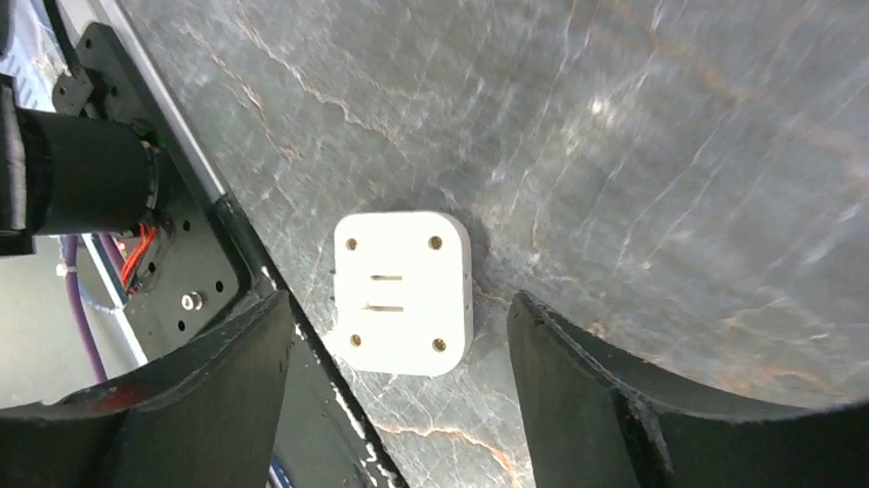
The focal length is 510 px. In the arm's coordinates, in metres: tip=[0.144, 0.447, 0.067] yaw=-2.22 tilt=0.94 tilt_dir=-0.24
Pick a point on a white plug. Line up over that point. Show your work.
White plug: pixel (402, 250)
Where the gripper would land: (463, 282)
Error right in the picture: about -0.024 m
Error up in the picture: about 0.010 m
Picture right, in the arm's axes = (cos(yaw), sin(yaw)) = (cos(-2.22), sin(-2.22)) = (-0.605, -0.797)
Picture up, in the arm's axes = (-sin(yaw), cos(yaw)) = (0.797, -0.605)
Move = error right * picture right + error up * picture up = -0.024 * (-0.605, -0.797) + 0.010 * (0.797, -0.605) = (0.022, 0.013) m
Goal = tip + move = (0.144, 0.447) + (0.022, 0.013) = (0.166, 0.460) m
Length of the move = sqrt(0.022^2 + 0.013^2) = 0.026 m
Lined up before the move (within 0.02 m)? 0.026 >= 0.02, so no
